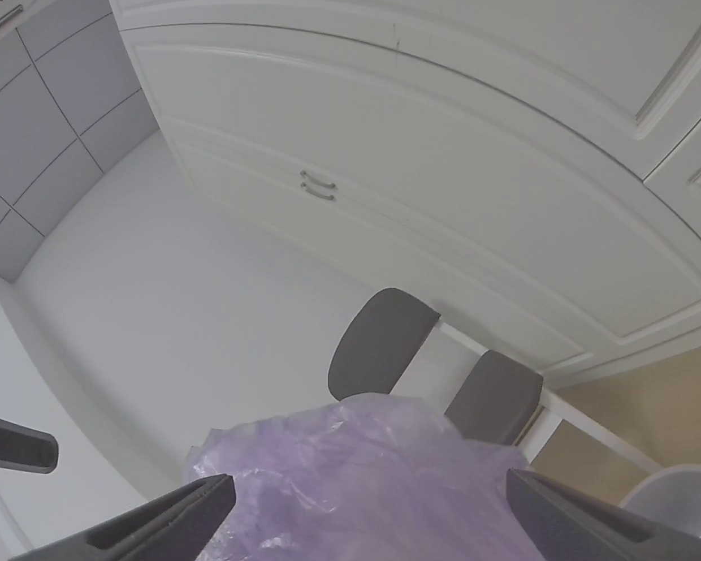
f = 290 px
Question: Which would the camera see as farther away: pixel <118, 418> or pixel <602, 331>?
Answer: pixel <118, 418>

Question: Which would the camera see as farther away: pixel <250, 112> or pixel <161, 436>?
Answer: pixel <161, 436>

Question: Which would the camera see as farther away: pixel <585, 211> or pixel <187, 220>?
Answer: pixel <187, 220>

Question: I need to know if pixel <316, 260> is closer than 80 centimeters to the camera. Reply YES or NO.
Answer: NO

